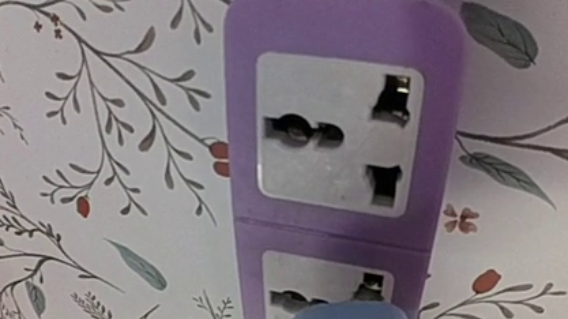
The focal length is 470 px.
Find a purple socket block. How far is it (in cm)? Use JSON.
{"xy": [403, 23], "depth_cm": 8.1}
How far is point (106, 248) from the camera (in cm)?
17.4
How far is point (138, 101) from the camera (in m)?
0.135
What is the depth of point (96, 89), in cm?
13.6
